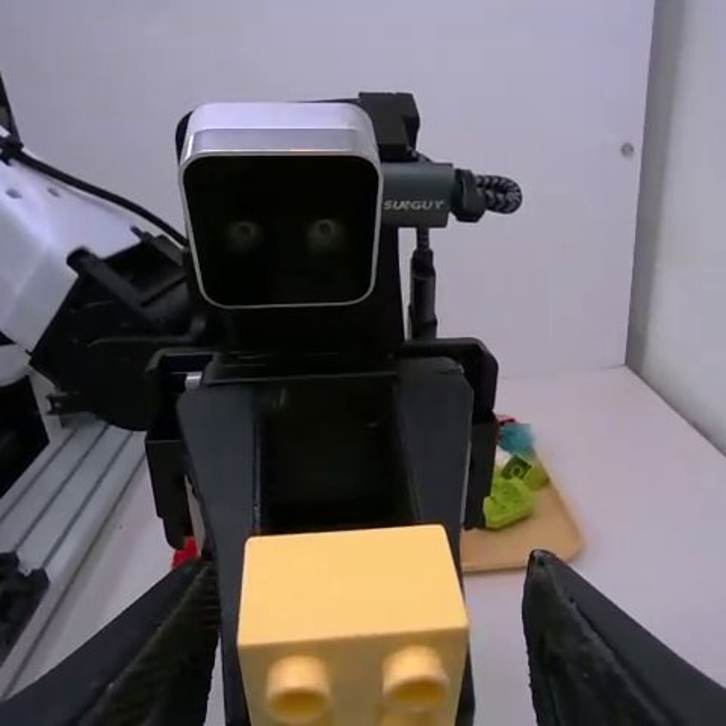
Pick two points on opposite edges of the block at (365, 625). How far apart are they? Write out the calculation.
Real size: about 3.0 cm
Edges: (239, 625), (468, 625)
Size in pixels = 468 - 239 = 229 px
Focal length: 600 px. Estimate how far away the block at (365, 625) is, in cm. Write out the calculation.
Distance = focal length * real size / size in pixels = 600 * 3.0 / 229 = 7.9 cm
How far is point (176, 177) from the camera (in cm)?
73.9
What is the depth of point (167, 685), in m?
0.075
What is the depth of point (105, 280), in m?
0.236
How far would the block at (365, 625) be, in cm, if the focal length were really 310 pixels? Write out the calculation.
Distance = focal length * real size / size in pixels = 310 * 3.0 / 229 = 4.1 cm
